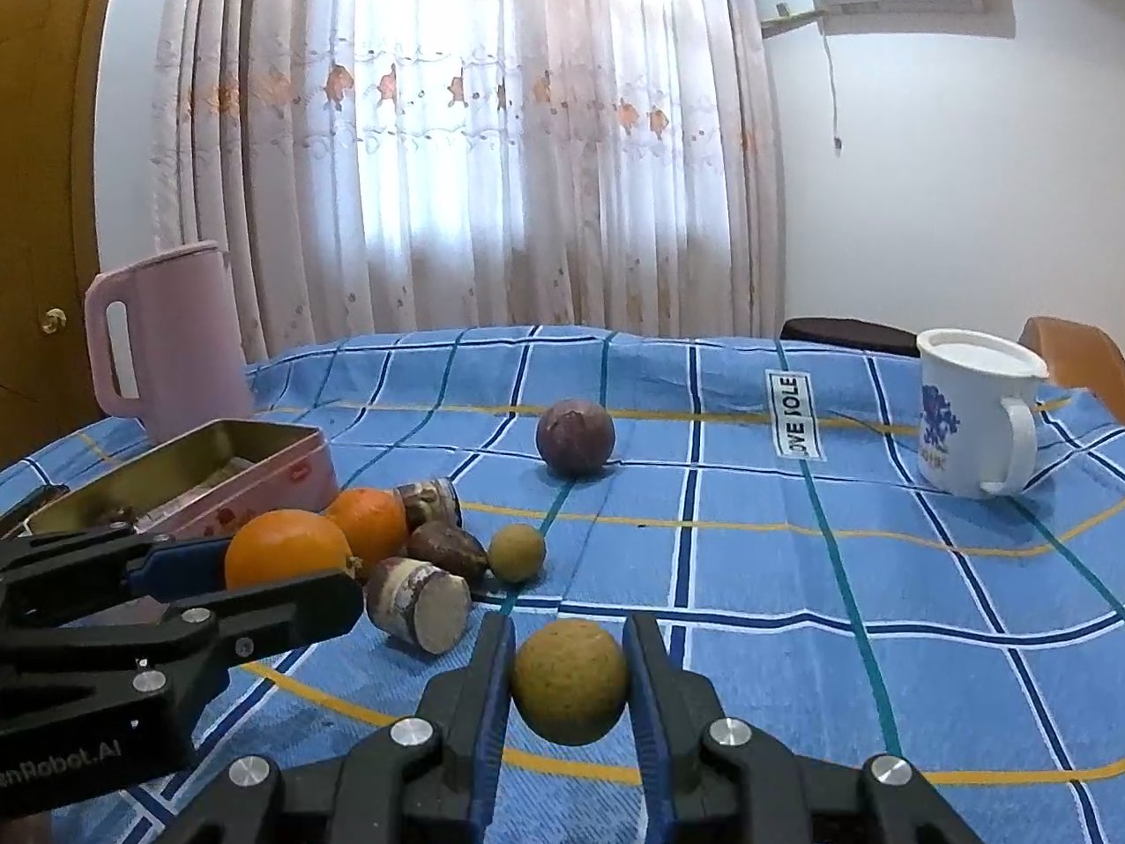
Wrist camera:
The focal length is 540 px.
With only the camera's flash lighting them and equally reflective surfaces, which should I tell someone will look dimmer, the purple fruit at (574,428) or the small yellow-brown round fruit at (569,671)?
the purple fruit
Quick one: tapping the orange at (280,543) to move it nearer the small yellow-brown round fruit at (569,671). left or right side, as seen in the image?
left
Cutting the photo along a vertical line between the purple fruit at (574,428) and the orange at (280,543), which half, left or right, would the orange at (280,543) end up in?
left
